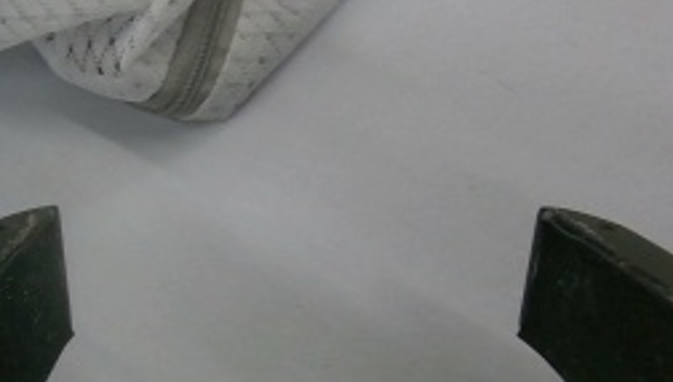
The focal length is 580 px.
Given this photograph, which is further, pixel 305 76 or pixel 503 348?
pixel 305 76

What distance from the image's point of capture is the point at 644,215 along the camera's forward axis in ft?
0.457

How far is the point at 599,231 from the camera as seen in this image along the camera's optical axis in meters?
0.087

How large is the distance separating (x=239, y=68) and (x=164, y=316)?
0.065 metres

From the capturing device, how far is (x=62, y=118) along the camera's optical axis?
157 millimetres

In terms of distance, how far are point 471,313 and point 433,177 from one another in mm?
35

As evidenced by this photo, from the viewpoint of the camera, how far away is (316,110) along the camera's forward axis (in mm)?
156

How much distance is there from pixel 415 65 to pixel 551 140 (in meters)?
0.040

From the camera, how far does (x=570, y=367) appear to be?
8.6cm

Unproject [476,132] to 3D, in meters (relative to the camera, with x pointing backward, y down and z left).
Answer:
(-0.151, -0.014, -0.034)

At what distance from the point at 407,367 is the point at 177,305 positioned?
0.052 m

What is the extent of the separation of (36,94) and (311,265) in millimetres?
98

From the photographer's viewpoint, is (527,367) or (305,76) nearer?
(527,367)

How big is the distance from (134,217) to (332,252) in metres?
0.050

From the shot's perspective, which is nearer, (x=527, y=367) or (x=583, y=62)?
(x=527, y=367)

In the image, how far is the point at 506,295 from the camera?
0.130 meters

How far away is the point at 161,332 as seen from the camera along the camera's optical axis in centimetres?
12.5

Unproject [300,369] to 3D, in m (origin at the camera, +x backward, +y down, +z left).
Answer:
(-0.121, 0.038, 0.008)

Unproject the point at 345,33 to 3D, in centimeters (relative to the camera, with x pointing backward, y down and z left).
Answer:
(-17.0, -4.5, -0.2)

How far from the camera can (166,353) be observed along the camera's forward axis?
0.123 m

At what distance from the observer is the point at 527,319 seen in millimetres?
95
